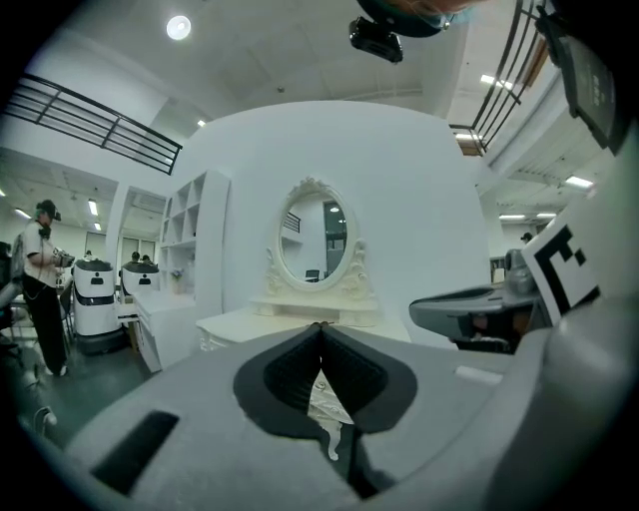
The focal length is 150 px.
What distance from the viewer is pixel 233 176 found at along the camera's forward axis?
1311 mm

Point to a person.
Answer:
(40, 285)

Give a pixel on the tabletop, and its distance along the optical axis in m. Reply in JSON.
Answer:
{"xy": [249, 319], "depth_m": 0.730}

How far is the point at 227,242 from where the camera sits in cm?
122.9

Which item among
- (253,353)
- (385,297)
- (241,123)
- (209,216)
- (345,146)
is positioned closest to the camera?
(253,353)

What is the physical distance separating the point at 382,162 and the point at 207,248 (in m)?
1.507

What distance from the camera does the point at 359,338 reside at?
0.084 m

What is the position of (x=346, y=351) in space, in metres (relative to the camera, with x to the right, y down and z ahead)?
(0.014, 0.055, 0.074)

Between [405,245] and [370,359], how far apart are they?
820 mm

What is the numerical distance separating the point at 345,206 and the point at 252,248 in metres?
0.760

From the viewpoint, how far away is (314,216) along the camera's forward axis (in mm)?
956

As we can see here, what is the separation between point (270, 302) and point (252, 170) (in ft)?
3.826

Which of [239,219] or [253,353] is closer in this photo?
[253,353]

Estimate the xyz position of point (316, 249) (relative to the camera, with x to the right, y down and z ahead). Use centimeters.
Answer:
(-3.3, -2.4, 92.5)

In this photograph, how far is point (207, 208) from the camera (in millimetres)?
1118

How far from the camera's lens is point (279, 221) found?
39.51 inches

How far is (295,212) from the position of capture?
1.007 meters

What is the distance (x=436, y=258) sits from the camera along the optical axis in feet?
2.261

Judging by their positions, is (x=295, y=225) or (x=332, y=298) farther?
(x=295, y=225)
